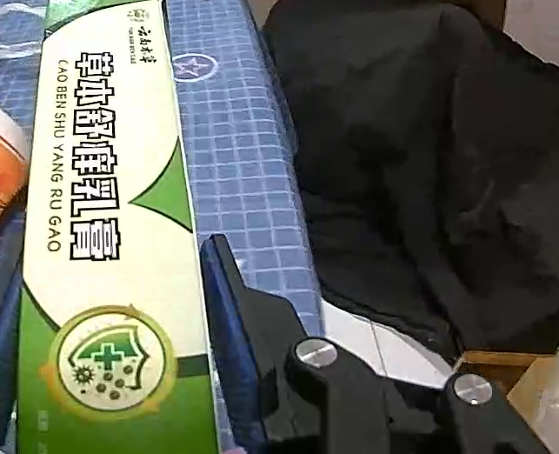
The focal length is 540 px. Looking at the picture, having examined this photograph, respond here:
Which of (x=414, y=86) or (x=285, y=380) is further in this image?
(x=414, y=86)

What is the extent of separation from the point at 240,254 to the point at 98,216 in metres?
0.148

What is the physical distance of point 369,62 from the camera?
789 millimetres

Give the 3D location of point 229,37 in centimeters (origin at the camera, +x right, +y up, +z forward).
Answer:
(-3.6, 14.9, 40.3)

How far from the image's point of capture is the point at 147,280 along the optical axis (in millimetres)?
101

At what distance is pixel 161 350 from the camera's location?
94 millimetres

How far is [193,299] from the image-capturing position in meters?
0.100

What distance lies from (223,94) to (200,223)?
116mm

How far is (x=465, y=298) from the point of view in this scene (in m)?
0.774

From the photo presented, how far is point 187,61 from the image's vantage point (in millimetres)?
378

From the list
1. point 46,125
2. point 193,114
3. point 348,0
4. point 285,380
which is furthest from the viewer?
point 348,0

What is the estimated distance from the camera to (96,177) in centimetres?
11.1

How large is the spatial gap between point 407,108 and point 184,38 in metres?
0.468

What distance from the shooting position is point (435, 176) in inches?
32.25

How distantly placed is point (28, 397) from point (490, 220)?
75.8 cm

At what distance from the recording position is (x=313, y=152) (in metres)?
0.861

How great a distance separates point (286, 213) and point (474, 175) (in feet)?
1.937

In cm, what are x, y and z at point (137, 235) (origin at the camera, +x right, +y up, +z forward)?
(-2.8, -0.2, 10.5)

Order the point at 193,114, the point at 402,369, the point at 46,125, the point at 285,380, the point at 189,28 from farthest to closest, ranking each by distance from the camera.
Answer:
the point at 402,369, the point at 189,28, the point at 193,114, the point at 46,125, the point at 285,380

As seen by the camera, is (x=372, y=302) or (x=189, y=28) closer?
(x=189, y=28)

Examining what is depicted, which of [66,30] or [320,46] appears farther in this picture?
[320,46]

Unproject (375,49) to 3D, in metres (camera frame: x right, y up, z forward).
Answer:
(0.158, 0.264, 0.791)
